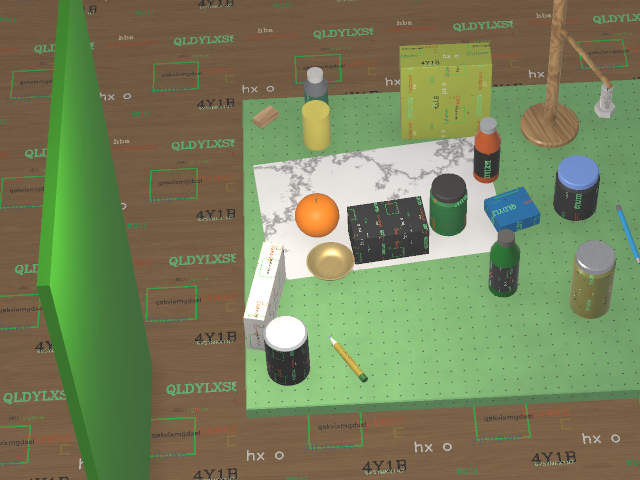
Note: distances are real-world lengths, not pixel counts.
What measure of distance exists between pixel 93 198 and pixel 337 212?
0.453 meters

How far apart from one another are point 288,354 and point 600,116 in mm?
696

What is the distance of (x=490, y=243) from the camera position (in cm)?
329.6

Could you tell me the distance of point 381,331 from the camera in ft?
10.445

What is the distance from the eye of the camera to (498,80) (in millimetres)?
4776

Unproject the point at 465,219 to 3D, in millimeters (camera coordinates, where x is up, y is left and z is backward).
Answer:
(37, -262, -3297)

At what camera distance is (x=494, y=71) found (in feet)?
15.738

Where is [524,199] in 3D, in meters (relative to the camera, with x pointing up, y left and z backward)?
(0.073, -0.371, -3.318)

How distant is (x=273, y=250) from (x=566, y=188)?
1.760 ft

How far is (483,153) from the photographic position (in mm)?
3322

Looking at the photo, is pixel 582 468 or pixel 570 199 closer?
pixel 570 199

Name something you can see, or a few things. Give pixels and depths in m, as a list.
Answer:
- bottle [487, 151]: 3.316 m

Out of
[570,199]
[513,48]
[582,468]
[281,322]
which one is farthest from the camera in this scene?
[513,48]

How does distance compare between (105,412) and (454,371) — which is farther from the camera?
(105,412)

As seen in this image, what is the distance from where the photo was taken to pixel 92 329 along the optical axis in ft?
10.666

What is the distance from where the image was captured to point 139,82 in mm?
4822

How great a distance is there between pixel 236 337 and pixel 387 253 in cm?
109.2

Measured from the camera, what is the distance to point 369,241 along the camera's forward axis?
10.601ft
